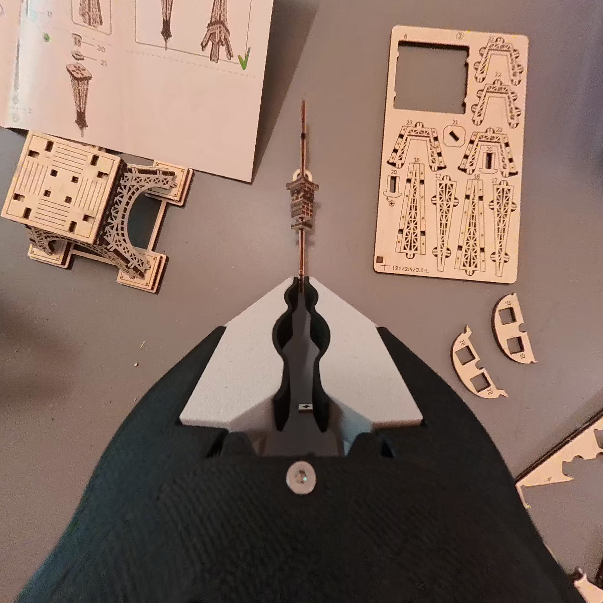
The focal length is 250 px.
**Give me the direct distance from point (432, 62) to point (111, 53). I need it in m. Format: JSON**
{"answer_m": 0.201}

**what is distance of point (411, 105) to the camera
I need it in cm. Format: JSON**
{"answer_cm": 16.9}

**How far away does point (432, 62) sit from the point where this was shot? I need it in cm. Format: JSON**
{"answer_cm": 17.0}

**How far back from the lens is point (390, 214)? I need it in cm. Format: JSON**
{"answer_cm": 16.4}

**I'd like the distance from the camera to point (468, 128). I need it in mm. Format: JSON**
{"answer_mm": 166}

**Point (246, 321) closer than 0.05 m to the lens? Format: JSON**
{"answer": false}

